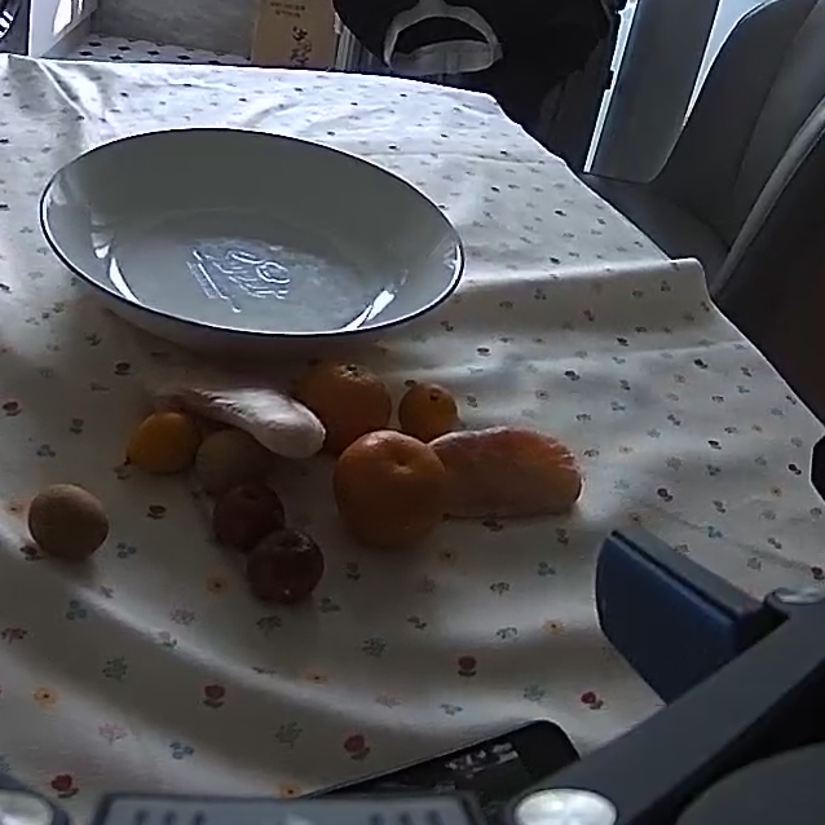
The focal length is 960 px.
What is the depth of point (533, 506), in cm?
37.3
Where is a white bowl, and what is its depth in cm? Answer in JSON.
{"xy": [251, 247], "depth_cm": 51.1}
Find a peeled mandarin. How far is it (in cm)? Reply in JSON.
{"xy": [510, 473], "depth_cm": 37.3}
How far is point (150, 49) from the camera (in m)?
2.930
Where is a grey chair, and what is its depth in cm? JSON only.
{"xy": [801, 144], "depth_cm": 101.2}
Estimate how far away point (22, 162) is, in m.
0.575
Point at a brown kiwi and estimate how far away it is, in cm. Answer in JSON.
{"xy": [66, 521], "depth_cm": 31.5}
